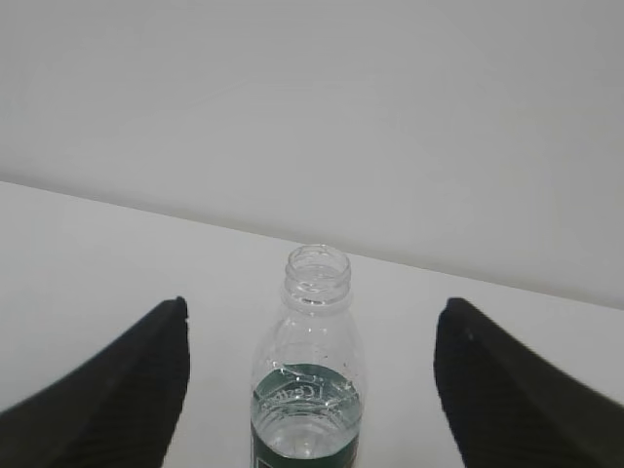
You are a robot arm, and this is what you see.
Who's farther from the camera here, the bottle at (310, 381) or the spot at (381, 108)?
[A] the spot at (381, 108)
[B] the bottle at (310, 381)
A
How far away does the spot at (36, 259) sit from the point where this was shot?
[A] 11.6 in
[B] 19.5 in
B
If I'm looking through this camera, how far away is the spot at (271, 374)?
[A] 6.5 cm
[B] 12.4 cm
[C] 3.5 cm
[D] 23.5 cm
D
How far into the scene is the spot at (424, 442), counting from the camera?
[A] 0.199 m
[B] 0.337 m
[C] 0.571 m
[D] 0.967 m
B
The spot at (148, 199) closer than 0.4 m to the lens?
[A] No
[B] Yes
A
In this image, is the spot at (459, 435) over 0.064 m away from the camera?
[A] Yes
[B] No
A
